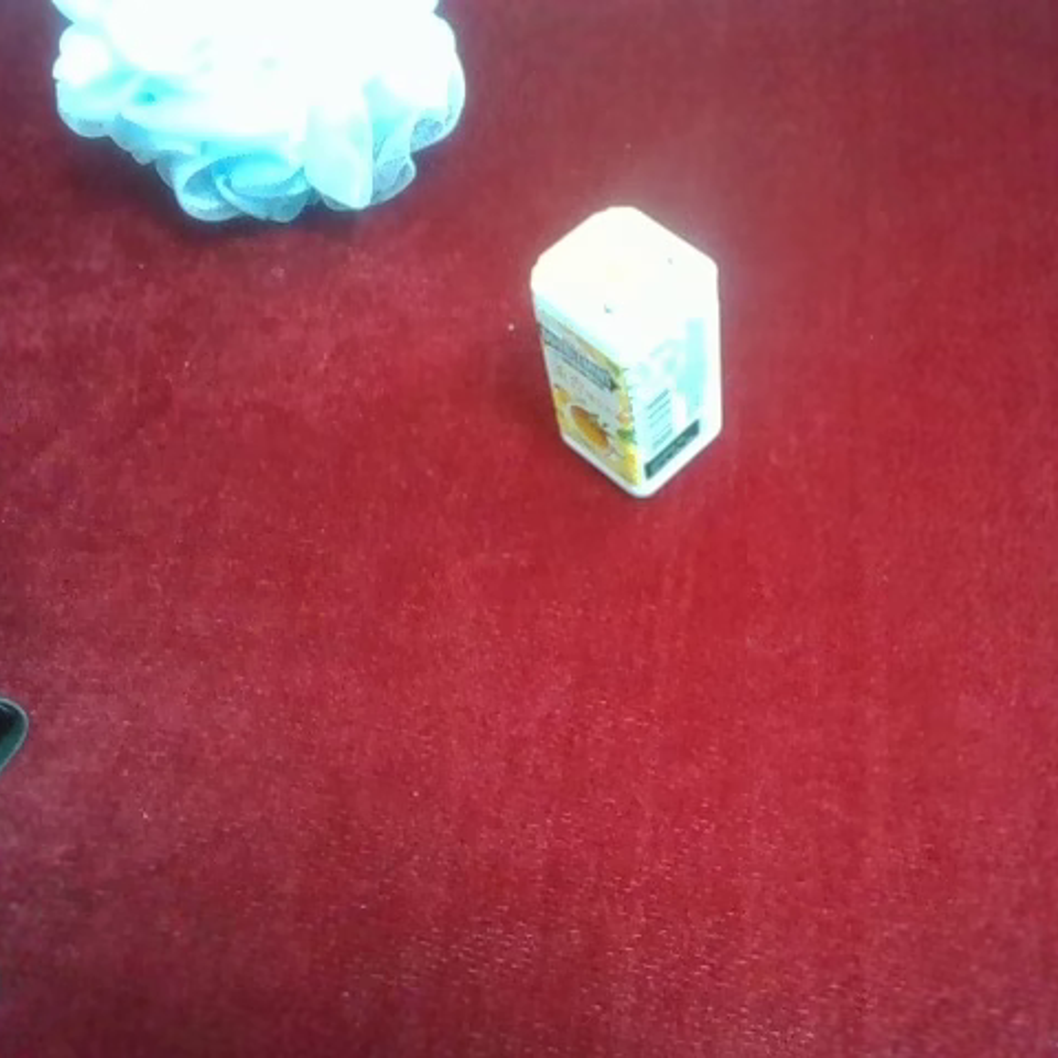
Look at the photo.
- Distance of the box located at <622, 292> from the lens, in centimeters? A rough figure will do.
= 38
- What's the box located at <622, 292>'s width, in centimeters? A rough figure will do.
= 5
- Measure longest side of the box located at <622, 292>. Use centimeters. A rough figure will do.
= 9
